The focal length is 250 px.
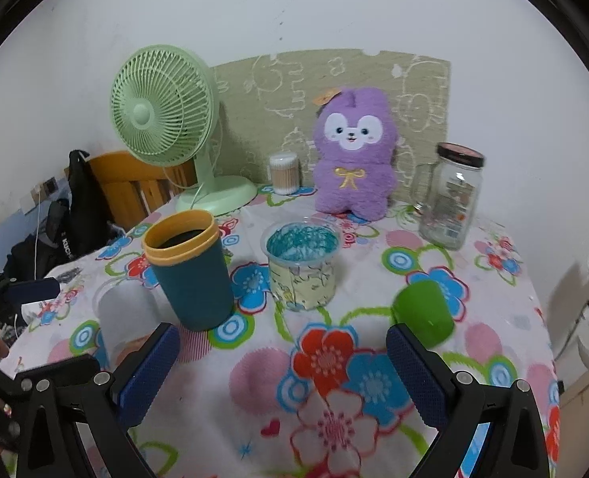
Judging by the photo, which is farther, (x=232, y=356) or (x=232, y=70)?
(x=232, y=70)

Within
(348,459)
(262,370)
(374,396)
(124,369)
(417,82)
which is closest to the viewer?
(124,369)

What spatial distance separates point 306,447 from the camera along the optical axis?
13.0cm

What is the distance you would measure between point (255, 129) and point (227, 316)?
397 mm

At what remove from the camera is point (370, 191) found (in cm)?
35.5

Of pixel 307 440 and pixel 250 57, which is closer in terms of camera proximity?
pixel 307 440

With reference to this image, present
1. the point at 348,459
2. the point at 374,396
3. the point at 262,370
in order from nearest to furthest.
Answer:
the point at 348,459 < the point at 374,396 < the point at 262,370

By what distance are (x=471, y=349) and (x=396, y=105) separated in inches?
15.10

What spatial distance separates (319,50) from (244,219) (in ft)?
1.122

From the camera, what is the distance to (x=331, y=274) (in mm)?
224

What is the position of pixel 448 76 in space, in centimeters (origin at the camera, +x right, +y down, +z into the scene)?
(26.4, -28.1, 28.6)

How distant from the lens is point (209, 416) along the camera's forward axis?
15.0cm

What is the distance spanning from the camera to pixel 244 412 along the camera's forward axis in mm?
155

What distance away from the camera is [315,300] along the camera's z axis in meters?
0.230

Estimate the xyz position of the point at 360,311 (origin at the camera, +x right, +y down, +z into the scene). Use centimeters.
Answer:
(6.8, 7.3, 23.6)

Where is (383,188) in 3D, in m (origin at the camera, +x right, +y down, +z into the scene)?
(0.138, -0.079, 0.355)

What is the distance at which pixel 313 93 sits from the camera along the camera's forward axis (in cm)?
39.9

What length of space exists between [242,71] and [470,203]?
0.471 metres

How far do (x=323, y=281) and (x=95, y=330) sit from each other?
0.283 metres

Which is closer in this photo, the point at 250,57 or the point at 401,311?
the point at 401,311

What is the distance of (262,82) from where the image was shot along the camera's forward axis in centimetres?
41.7

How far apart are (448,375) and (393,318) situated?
0.170m

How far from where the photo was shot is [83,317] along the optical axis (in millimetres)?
230
